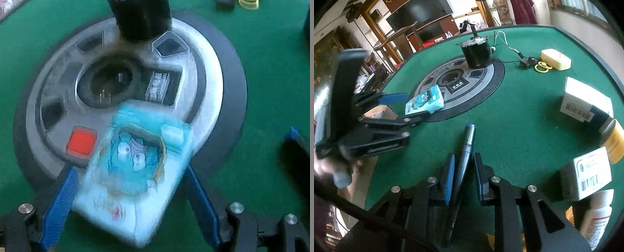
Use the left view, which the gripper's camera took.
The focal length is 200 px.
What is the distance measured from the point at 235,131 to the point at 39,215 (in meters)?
0.126

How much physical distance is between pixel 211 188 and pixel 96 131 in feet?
0.313

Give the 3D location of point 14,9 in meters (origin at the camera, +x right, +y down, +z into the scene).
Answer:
(-0.330, -0.283, 0.342)

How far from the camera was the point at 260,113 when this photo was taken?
136 mm

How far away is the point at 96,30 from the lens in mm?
212

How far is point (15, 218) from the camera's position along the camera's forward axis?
6.1cm

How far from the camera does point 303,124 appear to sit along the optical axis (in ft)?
0.409

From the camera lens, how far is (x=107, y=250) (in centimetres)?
11.3

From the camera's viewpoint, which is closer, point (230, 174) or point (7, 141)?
point (230, 174)

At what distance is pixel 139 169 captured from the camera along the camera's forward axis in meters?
0.114

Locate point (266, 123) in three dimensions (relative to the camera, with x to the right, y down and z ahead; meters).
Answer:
(0.081, -0.002, 0.132)

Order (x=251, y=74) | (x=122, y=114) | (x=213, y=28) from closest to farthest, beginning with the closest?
(x=122, y=114) → (x=251, y=74) → (x=213, y=28)

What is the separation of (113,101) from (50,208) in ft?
0.345

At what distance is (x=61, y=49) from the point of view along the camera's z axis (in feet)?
0.690

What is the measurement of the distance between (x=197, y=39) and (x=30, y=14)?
1.083 ft

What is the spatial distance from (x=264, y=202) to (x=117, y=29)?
21.3 centimetres

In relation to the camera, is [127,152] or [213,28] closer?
[127,152]

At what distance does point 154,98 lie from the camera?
0.512 feet

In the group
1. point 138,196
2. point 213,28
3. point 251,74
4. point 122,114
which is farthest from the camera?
point 213,28

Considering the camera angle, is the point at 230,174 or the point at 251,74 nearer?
the point at 230,174

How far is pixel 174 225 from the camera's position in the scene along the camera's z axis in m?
0.115

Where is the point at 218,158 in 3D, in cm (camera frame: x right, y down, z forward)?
(4.2, 2.1, 12.8)

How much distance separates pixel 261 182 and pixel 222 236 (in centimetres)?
6.4
